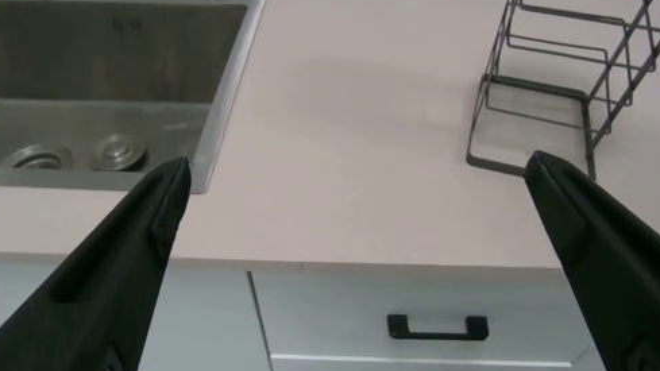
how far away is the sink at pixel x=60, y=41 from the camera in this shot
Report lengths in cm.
66.2cm
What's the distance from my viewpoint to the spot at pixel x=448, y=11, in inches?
24.7in
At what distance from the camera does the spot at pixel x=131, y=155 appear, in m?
0.620m
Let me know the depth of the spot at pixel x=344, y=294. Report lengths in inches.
15.2in
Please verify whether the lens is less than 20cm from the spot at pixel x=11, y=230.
No
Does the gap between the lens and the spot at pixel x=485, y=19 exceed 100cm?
No
